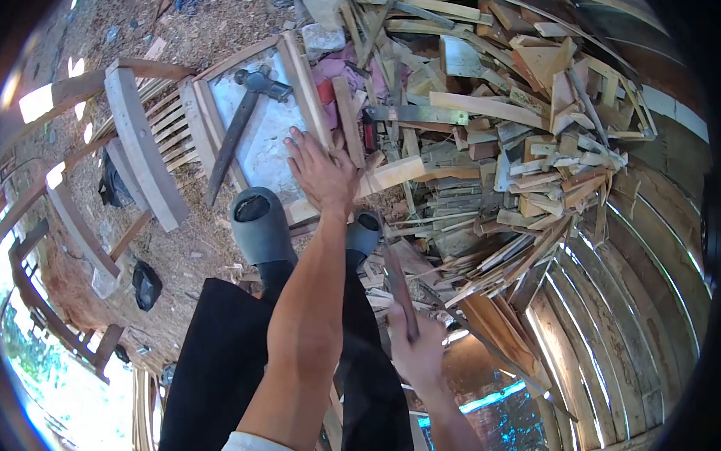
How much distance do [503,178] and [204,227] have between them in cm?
89.0

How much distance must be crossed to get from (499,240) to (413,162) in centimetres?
56.6

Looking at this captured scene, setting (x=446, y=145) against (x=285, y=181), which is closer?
(x=285, y=181)

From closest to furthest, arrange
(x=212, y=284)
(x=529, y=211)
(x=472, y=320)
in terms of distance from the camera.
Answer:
1. (x=212, y=284)
2. (x=529, y=211)
3. (x=472, y=320)

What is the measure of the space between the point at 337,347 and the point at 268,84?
0.387 meters

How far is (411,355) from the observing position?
24.5 cm

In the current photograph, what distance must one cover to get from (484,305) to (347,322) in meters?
0.694

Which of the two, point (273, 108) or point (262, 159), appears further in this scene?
point (262, 159)

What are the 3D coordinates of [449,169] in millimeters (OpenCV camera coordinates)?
(237, -148, 595)

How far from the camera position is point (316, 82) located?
0.538 m

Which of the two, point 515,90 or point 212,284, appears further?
point 515,90

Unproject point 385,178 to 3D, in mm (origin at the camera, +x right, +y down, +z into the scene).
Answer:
(44, -83, 414)

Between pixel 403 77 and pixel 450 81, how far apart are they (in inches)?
4.96

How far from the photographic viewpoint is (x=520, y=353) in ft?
2.512

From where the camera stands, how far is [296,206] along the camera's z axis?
0.426 m

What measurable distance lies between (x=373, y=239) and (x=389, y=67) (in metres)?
0.531

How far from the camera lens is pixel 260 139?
0.396 meters

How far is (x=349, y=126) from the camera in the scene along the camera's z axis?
1.945 ft

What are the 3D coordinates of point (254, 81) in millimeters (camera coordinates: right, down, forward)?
(-172, -237, 315)

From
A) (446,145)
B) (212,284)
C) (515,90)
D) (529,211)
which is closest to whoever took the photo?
(212,284)

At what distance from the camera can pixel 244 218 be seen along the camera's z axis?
38.3cm

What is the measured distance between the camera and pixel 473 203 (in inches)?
26.21

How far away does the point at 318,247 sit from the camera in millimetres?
285
